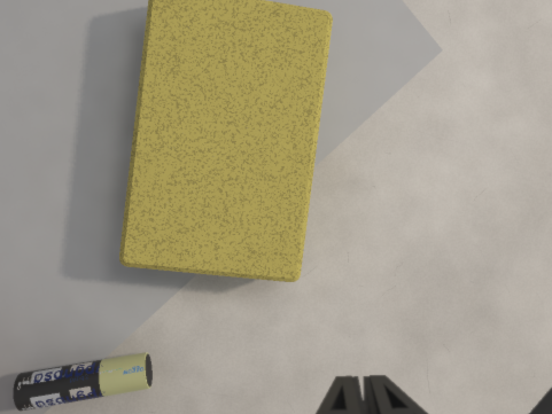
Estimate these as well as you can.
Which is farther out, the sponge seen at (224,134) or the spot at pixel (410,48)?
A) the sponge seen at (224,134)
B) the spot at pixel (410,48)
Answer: B
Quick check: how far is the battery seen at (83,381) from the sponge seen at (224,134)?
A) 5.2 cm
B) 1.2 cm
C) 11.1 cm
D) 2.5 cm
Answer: C
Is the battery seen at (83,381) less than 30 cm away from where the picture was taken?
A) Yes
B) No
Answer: A
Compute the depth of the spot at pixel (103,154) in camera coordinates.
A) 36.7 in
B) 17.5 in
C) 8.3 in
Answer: C
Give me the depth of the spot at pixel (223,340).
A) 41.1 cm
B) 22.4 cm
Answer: B
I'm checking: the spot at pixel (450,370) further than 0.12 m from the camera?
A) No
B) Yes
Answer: B
